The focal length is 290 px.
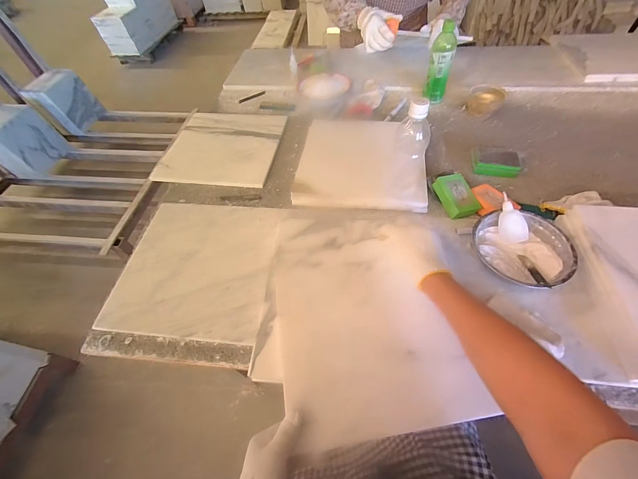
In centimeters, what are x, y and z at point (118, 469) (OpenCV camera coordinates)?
(-73.6, 84.1, 105.7)

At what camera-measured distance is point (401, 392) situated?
40.3 centimetres

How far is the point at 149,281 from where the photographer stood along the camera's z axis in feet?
1.80

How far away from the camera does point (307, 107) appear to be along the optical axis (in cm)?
88.7

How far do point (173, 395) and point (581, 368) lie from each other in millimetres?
1361

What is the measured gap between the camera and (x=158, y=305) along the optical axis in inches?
20.64

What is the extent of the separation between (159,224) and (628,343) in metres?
0.86

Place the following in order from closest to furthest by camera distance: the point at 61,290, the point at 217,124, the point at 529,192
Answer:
the point at 529,192 → the point at 217,124 → the point at 61,290

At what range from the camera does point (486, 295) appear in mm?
494

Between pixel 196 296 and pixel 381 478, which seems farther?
pixel 196 296

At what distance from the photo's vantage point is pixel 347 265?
0.51m

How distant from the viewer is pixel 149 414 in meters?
1.17

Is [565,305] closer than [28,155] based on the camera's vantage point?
Yes

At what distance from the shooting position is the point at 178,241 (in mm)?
608

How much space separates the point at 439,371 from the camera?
39.9cm

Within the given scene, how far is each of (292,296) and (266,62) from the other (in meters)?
0.92

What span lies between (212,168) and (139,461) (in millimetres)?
1154

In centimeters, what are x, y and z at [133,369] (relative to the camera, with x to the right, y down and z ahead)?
(-78.1, 54.5, 121.4)

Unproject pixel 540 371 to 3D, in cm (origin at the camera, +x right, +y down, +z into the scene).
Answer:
(22.1, 13.2, 28.9)

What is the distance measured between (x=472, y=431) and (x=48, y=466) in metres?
1.37

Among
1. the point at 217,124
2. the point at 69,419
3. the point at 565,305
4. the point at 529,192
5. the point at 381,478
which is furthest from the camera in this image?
the point at 69,419

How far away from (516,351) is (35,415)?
1.51 meters

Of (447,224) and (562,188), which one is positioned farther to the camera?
(562,188)
